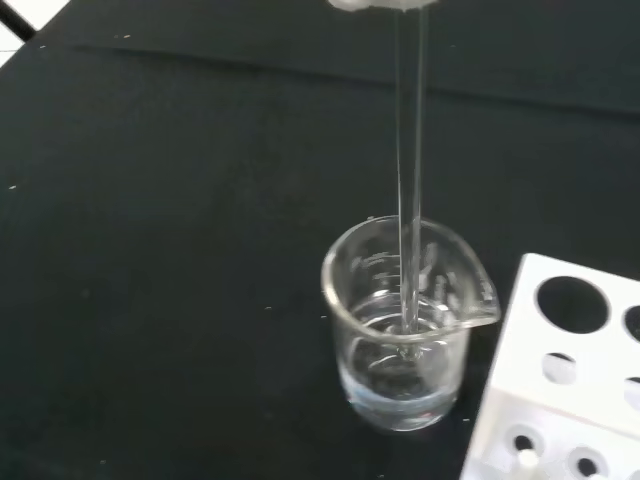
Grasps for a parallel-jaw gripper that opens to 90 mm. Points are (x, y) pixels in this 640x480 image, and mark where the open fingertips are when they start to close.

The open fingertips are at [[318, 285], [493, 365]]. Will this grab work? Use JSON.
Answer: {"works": true}

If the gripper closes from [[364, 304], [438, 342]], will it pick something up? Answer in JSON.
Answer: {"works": false, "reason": "too_narrow"}

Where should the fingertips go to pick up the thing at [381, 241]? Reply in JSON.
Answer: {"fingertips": [[313, 302], [504, 319]]}

